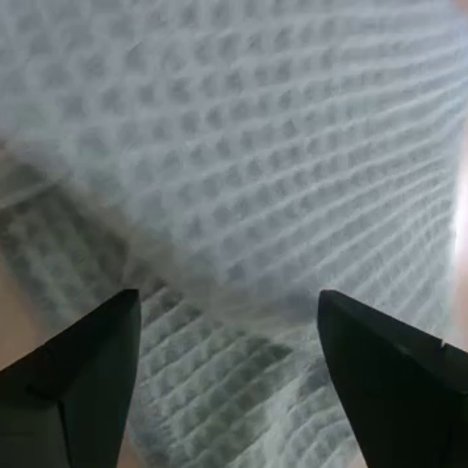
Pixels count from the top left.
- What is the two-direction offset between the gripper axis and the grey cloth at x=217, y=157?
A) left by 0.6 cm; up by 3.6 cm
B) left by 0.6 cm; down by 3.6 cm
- A
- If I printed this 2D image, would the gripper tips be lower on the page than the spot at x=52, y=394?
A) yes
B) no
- B
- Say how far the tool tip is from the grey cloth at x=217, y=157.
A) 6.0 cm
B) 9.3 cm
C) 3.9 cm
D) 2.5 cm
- C
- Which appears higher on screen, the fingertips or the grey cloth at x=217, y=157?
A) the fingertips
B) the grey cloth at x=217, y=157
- B
